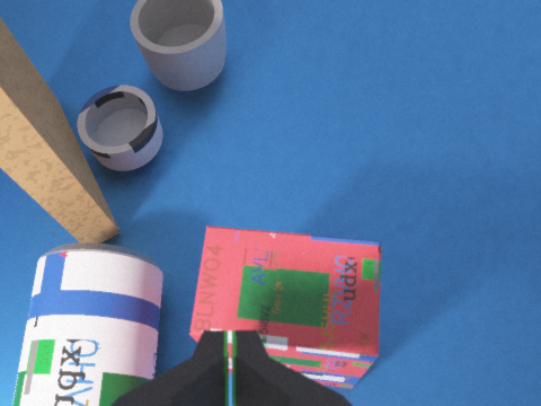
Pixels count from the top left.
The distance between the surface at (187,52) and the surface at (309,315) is 16.1 cm.
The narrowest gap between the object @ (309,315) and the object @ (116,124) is 8.5 cm.
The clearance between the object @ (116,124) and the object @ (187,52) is 1.5 cm.
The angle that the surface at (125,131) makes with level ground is 0°.
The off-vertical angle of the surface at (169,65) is 3°.
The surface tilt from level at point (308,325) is 0°.
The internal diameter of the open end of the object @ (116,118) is 3.3 cm.
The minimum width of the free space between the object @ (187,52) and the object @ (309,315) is 11.5 cm.
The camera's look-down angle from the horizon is 66°.
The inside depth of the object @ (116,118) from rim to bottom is 1.5 cm.
